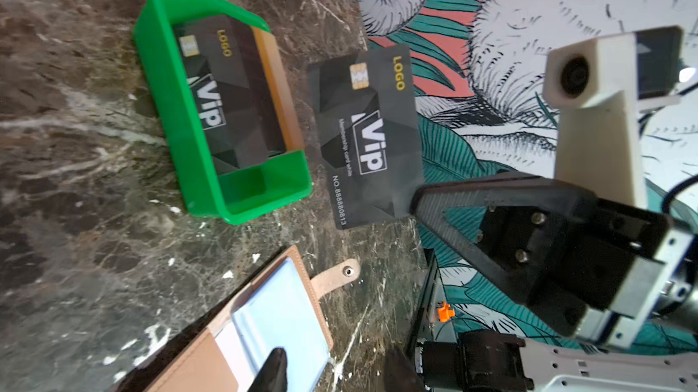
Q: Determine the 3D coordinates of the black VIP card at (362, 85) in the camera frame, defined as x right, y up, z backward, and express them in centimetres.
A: (1.5, 5.5, -14.7)
